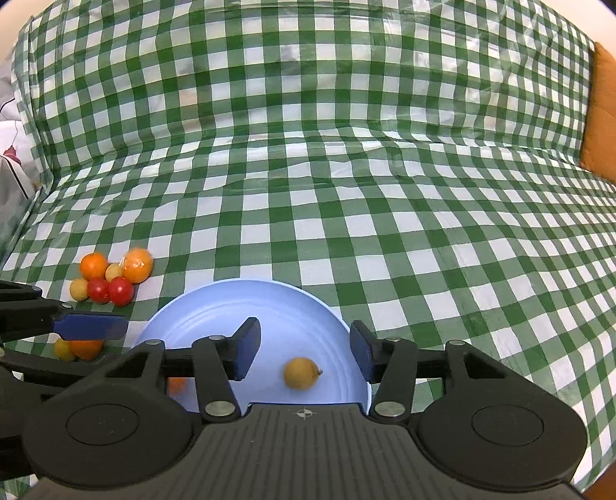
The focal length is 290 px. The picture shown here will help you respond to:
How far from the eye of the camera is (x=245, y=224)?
33.4 cm

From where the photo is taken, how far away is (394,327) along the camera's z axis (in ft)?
0.83

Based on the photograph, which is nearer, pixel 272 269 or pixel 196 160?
pixel 272 269

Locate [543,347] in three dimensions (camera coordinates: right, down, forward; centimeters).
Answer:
(25.5, 9.7, 21.8)

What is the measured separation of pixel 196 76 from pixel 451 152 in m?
0.47

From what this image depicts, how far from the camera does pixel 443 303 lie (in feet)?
0.89

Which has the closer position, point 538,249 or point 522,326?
point 522,326

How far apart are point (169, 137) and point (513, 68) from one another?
0.74m

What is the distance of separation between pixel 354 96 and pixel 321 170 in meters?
0.19

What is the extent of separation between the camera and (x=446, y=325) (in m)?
0.25

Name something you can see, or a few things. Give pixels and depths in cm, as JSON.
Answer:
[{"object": "small yellow fruit", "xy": [301, 374], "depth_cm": 20.4}]

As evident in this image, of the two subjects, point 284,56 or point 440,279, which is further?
point 284,56

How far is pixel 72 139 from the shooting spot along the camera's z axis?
0.40m

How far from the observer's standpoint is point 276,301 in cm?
25.5

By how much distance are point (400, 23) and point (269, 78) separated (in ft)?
0.87

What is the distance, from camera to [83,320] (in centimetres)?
12.9

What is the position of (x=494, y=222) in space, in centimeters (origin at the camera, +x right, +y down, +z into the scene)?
(26.7, -4.8, 34.2)

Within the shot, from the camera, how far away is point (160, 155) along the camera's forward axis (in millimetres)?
448
